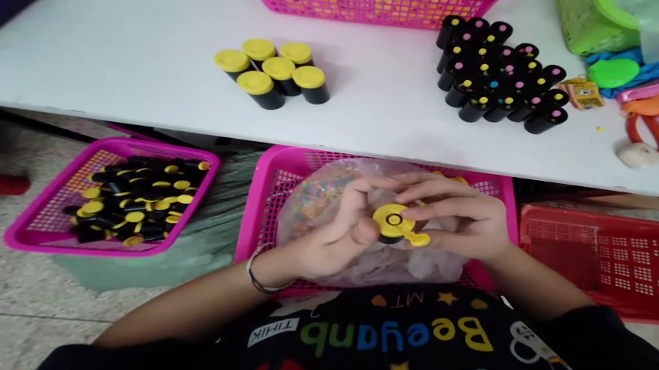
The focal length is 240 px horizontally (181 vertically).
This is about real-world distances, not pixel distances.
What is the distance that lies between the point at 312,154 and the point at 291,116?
8.1 centimetres

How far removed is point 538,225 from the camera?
33.32 inches

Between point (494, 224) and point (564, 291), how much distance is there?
16.3 cm

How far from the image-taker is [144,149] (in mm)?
849

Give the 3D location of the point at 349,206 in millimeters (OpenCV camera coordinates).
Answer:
(16, 23, 194)

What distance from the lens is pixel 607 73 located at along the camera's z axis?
23.4cm

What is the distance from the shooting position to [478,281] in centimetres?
30.3

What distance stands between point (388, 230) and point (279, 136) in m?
0.20

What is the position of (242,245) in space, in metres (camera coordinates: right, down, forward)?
(-0.098, 0.095, 0.339)

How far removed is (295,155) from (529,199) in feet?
2.99

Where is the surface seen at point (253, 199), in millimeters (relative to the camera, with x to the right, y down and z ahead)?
(-90, 25, 352)

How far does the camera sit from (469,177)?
1.177 feet

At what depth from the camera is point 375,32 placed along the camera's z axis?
1.042ft

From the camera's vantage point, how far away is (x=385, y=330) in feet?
0.72

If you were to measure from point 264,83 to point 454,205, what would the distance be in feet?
0.80

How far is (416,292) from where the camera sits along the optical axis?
25.2 cm

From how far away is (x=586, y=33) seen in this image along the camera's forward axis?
0.23 metres
